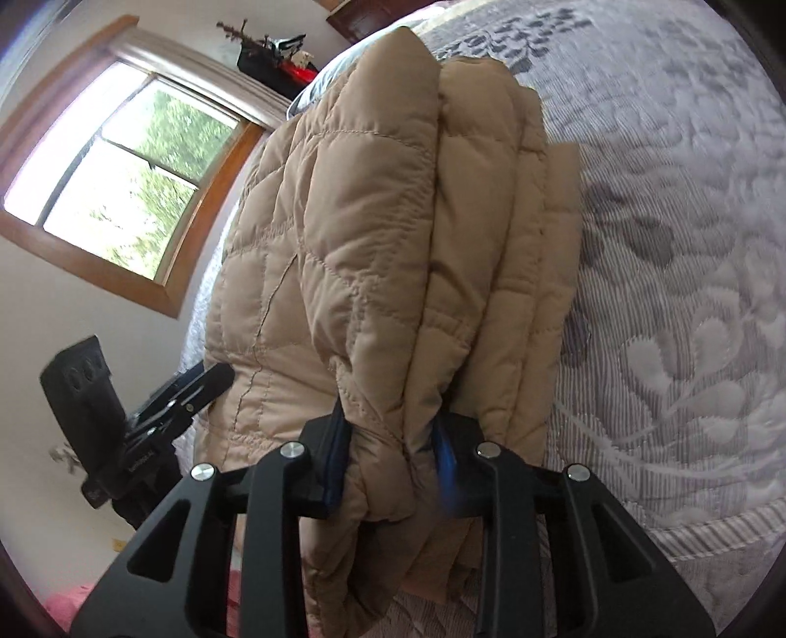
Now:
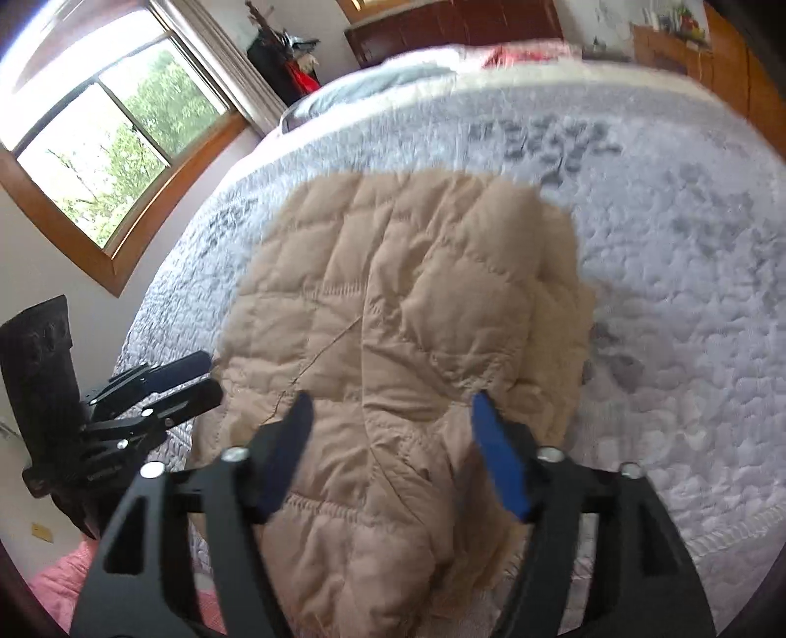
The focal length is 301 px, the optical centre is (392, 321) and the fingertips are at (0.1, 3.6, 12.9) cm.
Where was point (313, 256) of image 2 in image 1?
[262, 204]
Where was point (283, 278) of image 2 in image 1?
[241, 234]
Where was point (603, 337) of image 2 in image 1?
[608, 201]
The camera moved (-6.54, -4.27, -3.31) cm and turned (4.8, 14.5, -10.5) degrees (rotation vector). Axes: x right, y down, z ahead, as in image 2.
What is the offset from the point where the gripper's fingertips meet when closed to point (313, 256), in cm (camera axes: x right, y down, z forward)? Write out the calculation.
Match in image 1: (262, 204)
Lens distortion: too large to triangulate
Estimated depth ~ 18.7 cm
Right of the camera ~ -5.1 cm
Down from the camera ~ -4.2 cm
From the fingertips = (right, down, depth) - fingertips = (-5.1, -4.2, 18.7) - (0.1, 3.6, 12.9) = (-5.2, -7.8, 5.8) cm
Between the fingers? no
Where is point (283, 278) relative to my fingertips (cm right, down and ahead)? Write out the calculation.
Match in image 1: (241, 234)
Lens distortion: too large to triangulate
Estimated depth ~ 19.3 cm
Right of the camera ~ -7.4 cm
Down from the camera ~ -2.9 cm
From the fingertips = (right, down, depth) - fingertips = (-7.4, -2.9, 19.3) - (0.1, 3.6, 12.9) = (-7.5, -6.5, 6.4) cm
Between the fingers? no
